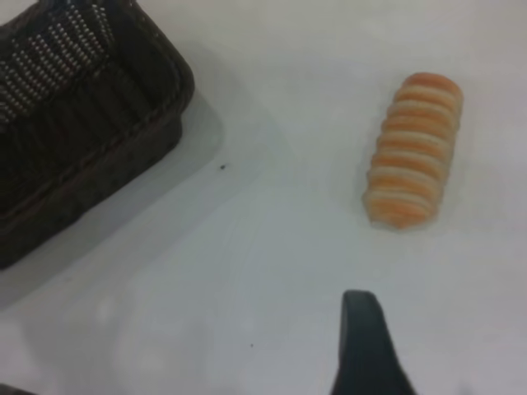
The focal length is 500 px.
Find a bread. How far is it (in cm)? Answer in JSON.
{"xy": [412, 147], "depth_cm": 42.1}
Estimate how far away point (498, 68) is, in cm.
48.2
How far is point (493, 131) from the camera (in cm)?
45.7
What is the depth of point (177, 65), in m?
0.431
